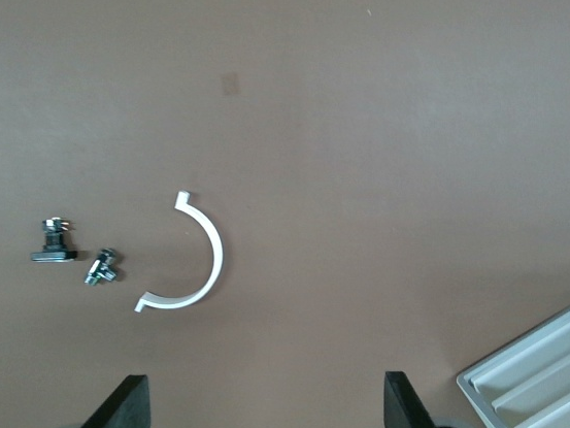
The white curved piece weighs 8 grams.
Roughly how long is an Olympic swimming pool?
50 metres
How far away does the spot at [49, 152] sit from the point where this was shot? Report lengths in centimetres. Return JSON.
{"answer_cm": 58.9}
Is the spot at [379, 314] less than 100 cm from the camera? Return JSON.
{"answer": true}
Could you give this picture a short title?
Small parts on a brown surface
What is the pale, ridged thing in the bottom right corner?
Part of a light grey tray with dividers
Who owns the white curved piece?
I can't tell from the photo who owns it.
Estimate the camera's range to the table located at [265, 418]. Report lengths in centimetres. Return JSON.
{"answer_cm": 63.1}
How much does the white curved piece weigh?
8 grams
